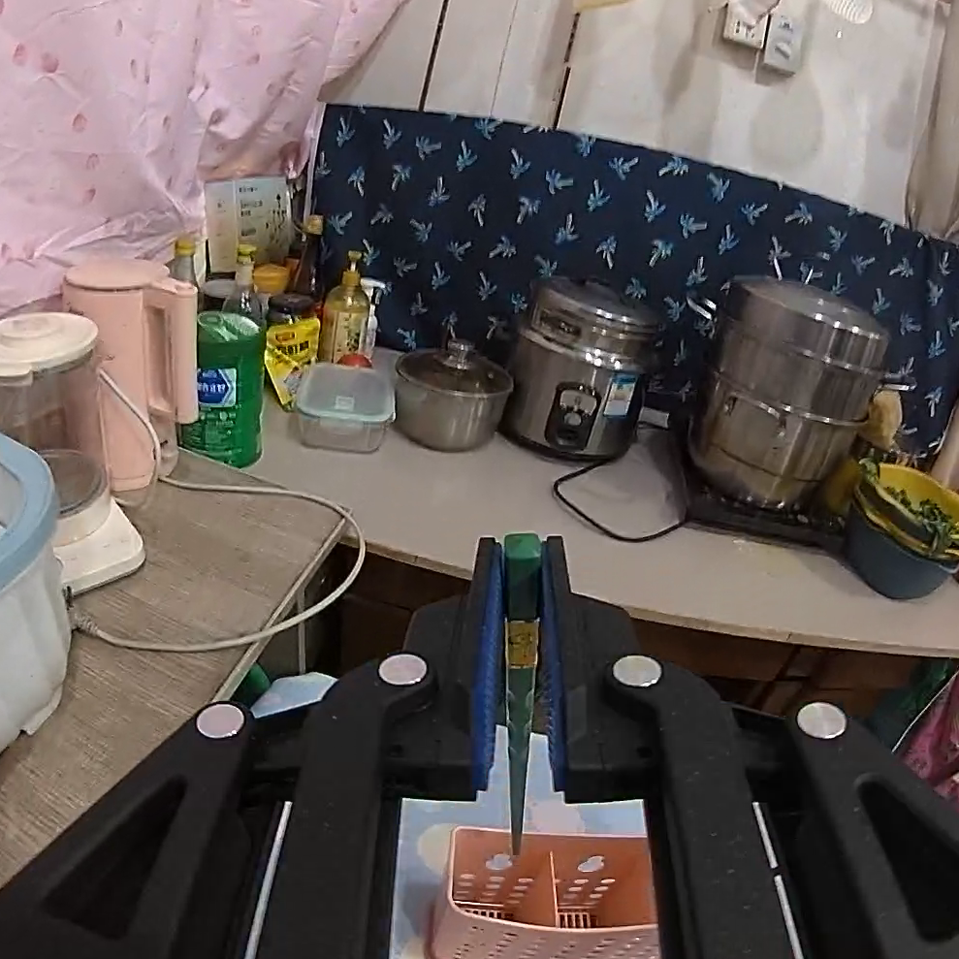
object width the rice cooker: 22.1 centimeters
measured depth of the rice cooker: 90.7 centimeters
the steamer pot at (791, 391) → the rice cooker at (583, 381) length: 31.4 centimeters
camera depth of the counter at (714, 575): 75.2 centimeters
